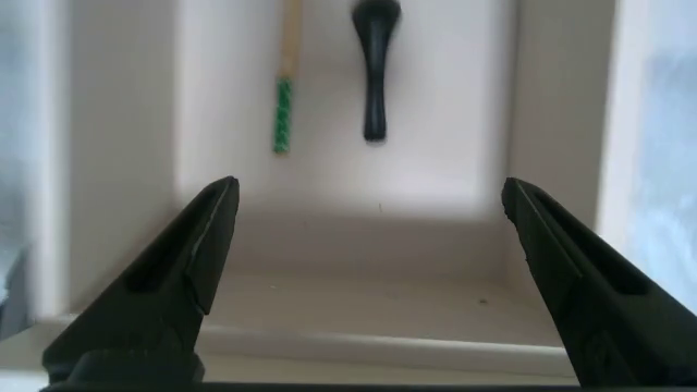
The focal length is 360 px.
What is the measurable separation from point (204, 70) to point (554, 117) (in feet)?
1.058

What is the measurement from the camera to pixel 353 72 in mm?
349

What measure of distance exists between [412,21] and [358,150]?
0.448ft

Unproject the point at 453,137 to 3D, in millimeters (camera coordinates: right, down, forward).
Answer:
(108, -59, 351)

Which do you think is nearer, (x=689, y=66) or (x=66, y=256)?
(x=66, y=256)

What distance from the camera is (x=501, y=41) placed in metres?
0.342

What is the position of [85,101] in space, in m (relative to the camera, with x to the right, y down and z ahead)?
(-0.172, -0.064, 0.234)

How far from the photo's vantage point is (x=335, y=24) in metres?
0.347

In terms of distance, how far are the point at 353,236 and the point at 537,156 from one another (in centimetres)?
18.3

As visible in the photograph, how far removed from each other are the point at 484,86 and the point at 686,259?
0.279 metres

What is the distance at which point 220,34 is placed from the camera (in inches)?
13.61

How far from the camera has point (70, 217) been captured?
0.226m

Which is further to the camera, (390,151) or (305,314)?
(390,151)

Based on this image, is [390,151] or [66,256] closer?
[66,256]

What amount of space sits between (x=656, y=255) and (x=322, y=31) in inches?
16.21

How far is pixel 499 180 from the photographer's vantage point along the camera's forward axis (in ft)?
1.148

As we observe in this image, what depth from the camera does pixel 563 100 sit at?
0.283 meters

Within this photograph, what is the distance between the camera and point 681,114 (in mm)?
351

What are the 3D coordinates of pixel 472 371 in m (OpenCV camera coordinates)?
(0.079, 0.108, 0.219)

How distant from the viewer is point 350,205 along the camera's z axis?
1.164 feet

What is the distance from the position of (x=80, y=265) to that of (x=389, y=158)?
26.4cm
